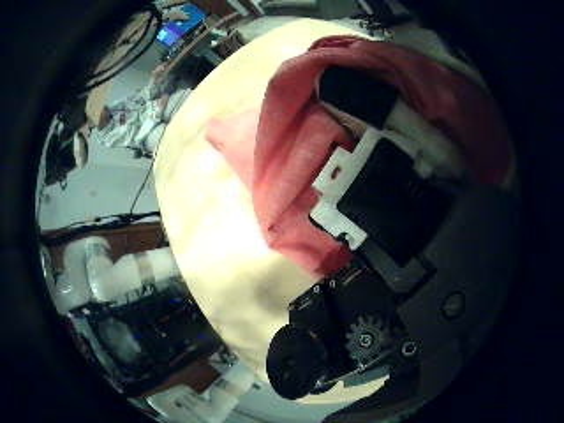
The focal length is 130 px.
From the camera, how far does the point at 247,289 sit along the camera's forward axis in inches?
8.21

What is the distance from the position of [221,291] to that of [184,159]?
12.54 inches

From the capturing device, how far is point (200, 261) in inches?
10.11

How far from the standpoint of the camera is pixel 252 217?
7.89 inches

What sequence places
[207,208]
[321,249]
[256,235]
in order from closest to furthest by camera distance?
1. [321,249]
2. [256,235]
3. [207,208]

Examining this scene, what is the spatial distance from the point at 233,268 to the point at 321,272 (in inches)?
6.16

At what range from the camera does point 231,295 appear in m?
0.224

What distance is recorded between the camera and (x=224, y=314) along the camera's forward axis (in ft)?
0.777

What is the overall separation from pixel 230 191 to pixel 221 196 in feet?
0.076

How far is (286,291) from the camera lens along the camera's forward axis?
0.181 m

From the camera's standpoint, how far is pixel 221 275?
0.232m

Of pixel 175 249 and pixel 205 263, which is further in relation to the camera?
pixel 175 249

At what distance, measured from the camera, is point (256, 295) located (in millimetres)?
202

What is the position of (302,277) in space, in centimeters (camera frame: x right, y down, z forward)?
(3.4, 9.8, 17.2)

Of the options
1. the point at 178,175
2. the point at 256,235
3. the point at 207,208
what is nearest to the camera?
the point at 256,235

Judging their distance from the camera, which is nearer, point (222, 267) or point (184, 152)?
point (222, 267)

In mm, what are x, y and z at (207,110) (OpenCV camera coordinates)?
(-170, -234, 245)

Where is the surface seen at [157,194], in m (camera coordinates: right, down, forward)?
(-0.404, -0.045, 0.345)

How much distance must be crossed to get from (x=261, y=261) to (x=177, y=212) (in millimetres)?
262

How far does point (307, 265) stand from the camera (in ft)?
0.483

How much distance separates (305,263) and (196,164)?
0.927ft

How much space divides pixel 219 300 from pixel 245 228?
0.629 ft

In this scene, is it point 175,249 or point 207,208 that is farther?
point 175,249
